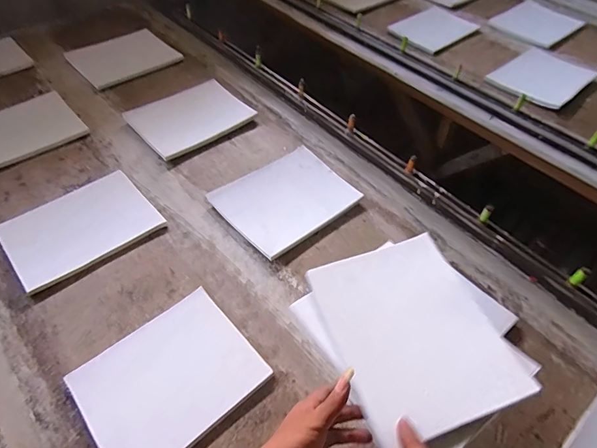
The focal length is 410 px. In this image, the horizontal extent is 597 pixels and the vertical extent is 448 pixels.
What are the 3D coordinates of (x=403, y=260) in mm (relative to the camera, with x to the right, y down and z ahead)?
(164, 57, 643)

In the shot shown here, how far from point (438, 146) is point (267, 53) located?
28.72 inches

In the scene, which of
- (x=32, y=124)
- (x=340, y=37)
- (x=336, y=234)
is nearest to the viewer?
(x=336, y=234)

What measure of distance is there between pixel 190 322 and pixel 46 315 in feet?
0.801

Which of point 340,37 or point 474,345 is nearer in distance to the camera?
point 474,345

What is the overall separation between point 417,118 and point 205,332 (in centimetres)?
94.9

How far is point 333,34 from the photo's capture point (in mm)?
1310

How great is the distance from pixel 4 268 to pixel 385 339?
66.6cm

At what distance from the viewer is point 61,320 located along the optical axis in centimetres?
67.8

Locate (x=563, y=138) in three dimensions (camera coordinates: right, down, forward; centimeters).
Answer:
(62.6, -20.3, 98.2)

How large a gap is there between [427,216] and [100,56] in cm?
96.3

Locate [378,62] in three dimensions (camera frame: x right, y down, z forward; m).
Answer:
(0.237, -0.479, 1.218)

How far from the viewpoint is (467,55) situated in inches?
47.33

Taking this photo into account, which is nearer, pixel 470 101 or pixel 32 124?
pixel 32 124

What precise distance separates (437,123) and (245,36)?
2.537 ft

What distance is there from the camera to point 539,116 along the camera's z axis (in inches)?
40.07

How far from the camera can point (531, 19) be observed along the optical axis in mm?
1331

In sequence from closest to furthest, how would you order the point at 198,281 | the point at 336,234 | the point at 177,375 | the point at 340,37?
1. the point at 177,375
2. the point at 198,281
3. the point at 336,234
4. the point at 340,37

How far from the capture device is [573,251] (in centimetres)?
123.9

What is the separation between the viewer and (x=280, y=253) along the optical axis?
2.559 ft

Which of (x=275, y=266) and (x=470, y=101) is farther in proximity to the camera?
(x=470, y=101)

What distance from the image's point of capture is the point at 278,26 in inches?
58.30

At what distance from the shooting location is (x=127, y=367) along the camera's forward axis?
0.635 metres
